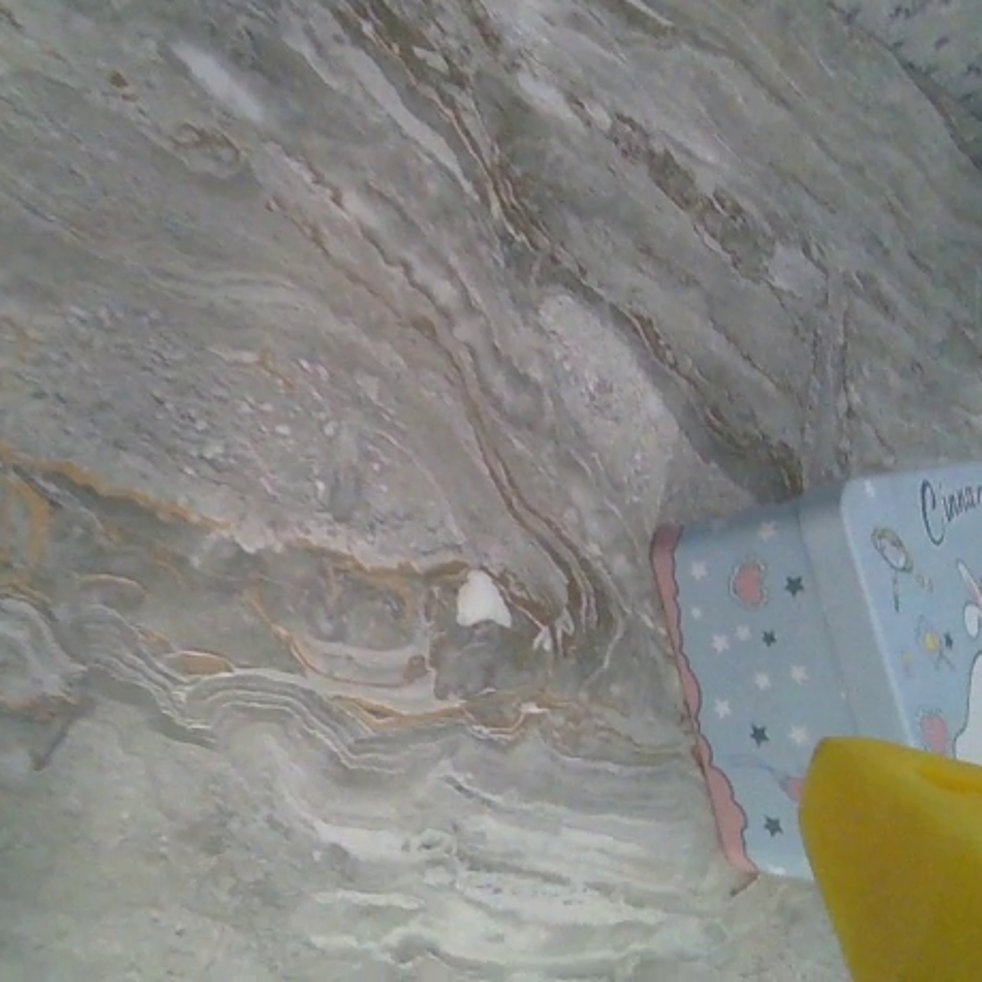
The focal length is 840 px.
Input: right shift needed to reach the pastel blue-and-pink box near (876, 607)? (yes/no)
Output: yes
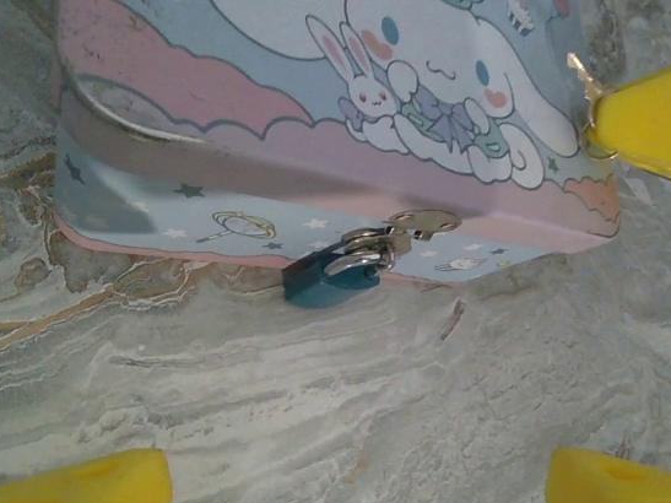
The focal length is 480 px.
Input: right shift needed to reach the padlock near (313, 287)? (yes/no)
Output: no
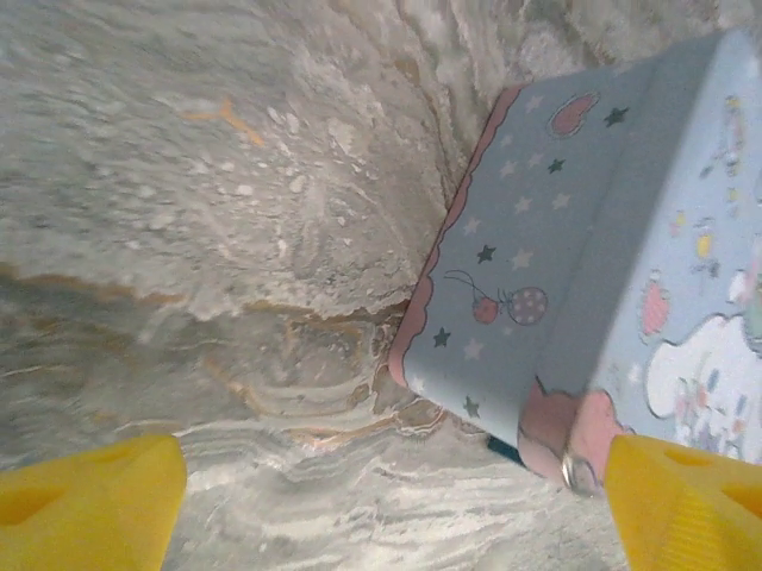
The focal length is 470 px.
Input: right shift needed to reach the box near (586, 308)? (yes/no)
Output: yes
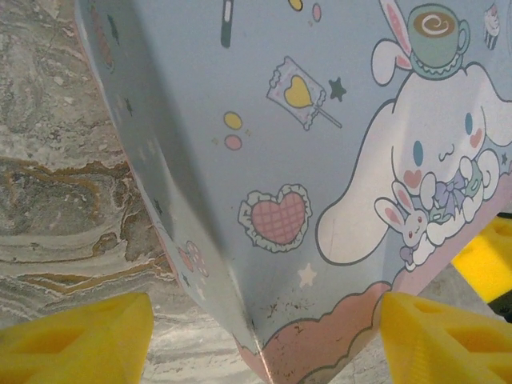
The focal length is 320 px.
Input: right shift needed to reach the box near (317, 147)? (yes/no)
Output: yes
